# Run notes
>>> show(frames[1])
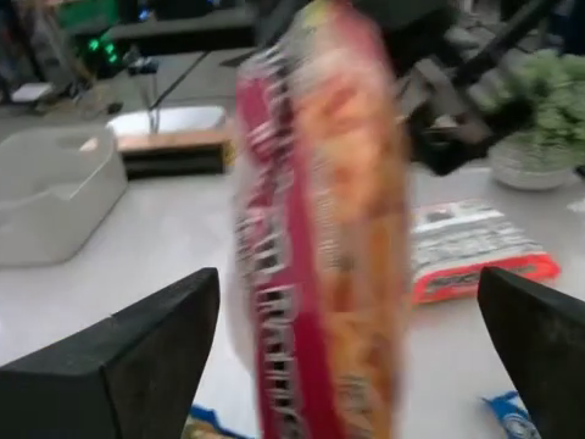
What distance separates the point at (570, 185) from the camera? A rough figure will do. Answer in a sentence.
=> The point at (570, 185) lies at roughly 17 in from the camera.
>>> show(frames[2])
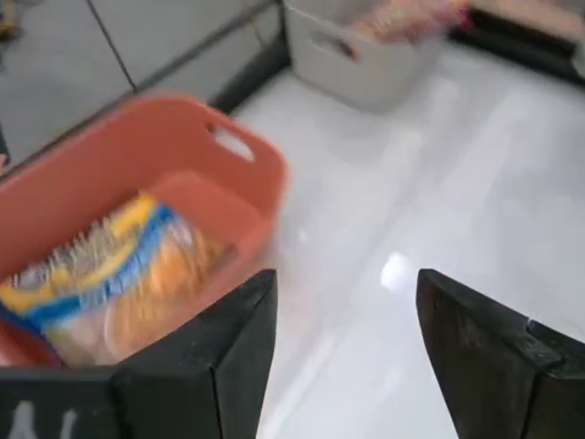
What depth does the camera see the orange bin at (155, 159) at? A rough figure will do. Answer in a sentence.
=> Along the camera's viewing axis, the orange bin at (155, 159) is 13 in out.
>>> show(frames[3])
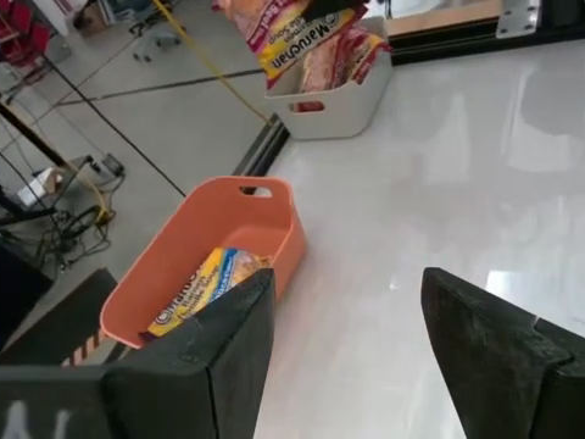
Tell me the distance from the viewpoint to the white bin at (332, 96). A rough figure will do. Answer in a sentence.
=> The distance from the camera to the white bin at (332, 96) is 20 in.
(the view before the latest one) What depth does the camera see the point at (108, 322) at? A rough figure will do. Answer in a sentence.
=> From the lens, the point at (108, 322) is about 10 in away.
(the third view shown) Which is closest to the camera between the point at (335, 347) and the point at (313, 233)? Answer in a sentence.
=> Between the point at (335, 347) and the point at (313, 233), the one closer to the camera is the point at (335, 347).
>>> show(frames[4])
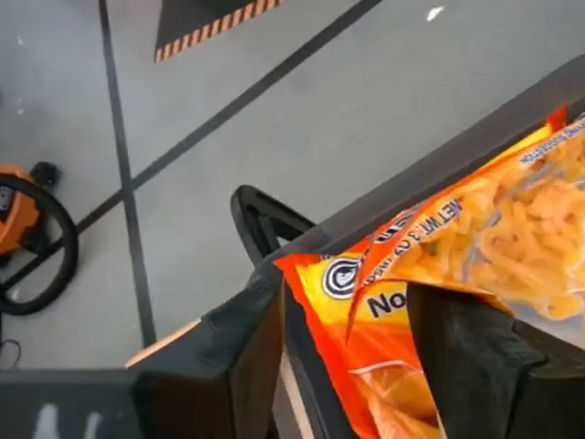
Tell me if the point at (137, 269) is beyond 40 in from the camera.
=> yes
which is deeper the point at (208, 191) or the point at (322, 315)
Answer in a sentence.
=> Comparing the point at (208, 191) with the point at (322, 315), the object at greater depth is the point at (208, 191).
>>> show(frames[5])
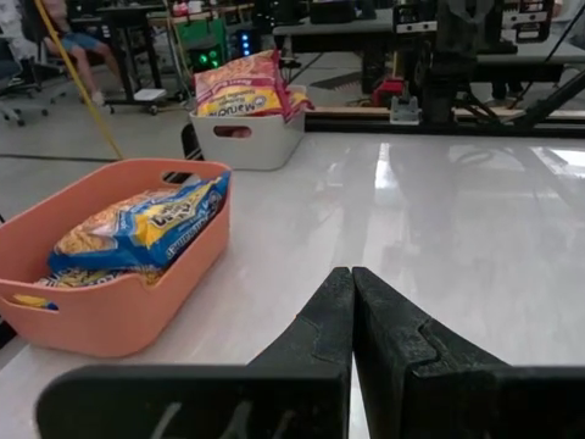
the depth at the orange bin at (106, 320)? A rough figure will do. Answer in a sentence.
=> The orange bin at (106, 320) lies at roughly 10 in from the camera.
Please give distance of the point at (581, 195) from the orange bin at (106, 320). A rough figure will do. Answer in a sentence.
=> Measured in 3D, the distance from the point at (581, 195) to the orange bin at (106, 320) is 20 in.
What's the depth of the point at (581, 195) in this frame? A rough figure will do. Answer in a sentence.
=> In camera coordinates, the point at (581, 195) has a depth of 18 in.
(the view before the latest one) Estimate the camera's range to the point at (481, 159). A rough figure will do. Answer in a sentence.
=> The point at (481, 159) lies at roughly 6 in from the camera.
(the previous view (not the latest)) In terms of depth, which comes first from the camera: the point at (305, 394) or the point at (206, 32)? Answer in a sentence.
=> Out of the point at (305, 394) and the point at (206, 32), closest to the camera is the point at (305, 394).
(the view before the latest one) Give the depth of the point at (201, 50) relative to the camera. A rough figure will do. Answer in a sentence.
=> The point at (201, 50) appears at a camera distance of 72 in.
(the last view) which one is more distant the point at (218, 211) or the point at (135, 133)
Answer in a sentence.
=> Between the point at (218, 211) and the point at (135, 133), the object deeper in the scene is the point at (135, 133).
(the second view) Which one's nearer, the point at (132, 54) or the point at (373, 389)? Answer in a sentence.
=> Measured from the camera, the closer of the point at (132, 54) and the point at (373, 389) is the point at (373, 389).
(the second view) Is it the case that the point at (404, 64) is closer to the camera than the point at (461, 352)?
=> no
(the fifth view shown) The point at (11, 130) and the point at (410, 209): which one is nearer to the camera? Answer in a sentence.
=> Of the point at (410, 209) and the point at (11, 130), the one nearer the lens is the point at (410, 209).
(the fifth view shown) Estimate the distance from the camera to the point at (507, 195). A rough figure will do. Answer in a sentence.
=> The camera is separated from the point at (507, 195) by 18 in.
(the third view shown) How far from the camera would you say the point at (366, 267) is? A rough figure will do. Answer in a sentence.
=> The camera is separated from the point at (366, 267) by 15 in.
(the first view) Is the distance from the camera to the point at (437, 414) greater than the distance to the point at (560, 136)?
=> no
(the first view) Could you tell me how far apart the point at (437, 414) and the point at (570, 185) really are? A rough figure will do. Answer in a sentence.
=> A straight line from the point at (437, 414) to the point at (570, 185) would be 13 in long.
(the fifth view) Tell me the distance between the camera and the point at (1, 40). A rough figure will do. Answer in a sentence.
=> Along the camera's viewing axis, the point at (1, 40) is 153 in out.
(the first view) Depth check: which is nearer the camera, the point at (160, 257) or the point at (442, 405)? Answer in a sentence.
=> Between the point at (160, 257) and the point at (442, 405), the one that comes first in depth is the point at (442, 405).
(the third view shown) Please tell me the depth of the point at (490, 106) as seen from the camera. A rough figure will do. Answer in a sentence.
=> The distance between the lens and the point at (490, 106) is 18 in.
